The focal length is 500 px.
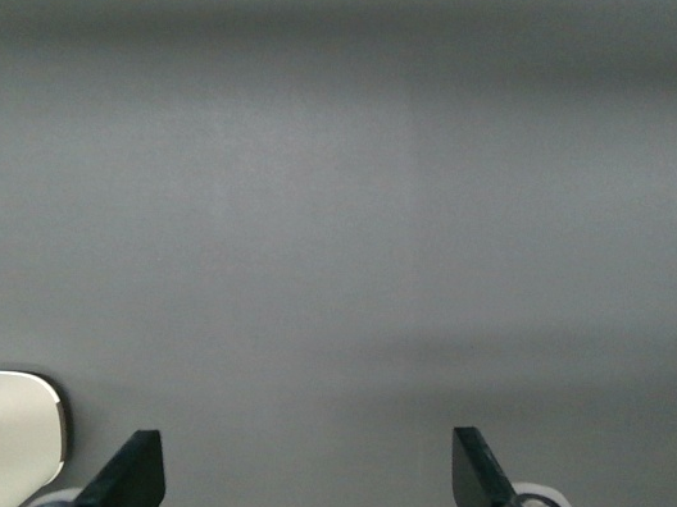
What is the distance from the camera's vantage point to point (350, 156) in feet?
1.783

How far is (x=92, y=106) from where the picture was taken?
549 mm

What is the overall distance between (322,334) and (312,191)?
159 millimetres

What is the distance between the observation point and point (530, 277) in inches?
21.39

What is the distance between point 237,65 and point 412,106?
0.633ft

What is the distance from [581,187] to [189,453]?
1.745ft

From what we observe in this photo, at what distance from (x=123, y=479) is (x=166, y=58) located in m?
0.518

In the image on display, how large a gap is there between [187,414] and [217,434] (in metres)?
0.041

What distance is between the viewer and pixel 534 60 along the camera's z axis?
534 mm

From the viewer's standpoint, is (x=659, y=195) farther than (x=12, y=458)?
Yes

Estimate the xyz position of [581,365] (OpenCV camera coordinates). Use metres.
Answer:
(0.271, 0.125, 0.546)

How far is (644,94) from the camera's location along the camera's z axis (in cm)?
53.1

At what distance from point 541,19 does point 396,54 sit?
0.516 feet

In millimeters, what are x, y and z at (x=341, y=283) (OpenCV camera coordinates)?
(4, 34, 550)

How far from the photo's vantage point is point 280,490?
0.563 m

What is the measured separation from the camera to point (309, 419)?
1.831 ft

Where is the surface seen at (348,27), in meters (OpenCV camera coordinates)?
(0.010, -0.241, 0.538)

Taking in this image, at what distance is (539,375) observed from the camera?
1.798ft

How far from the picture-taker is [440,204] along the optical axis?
21.38 inches
